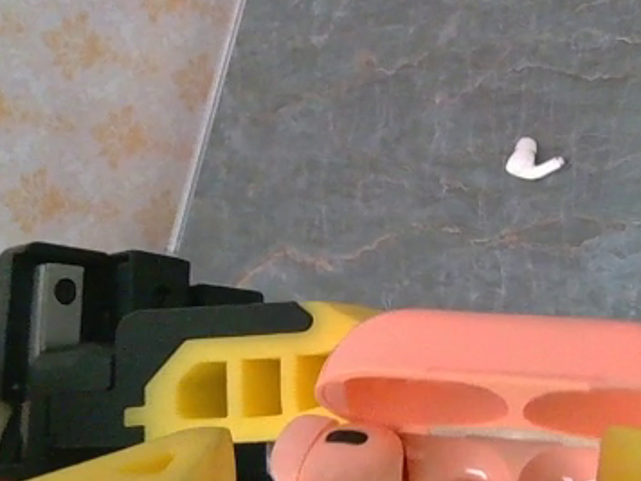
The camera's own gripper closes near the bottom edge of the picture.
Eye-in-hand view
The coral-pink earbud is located 17 mm from the end effector's fingertips.
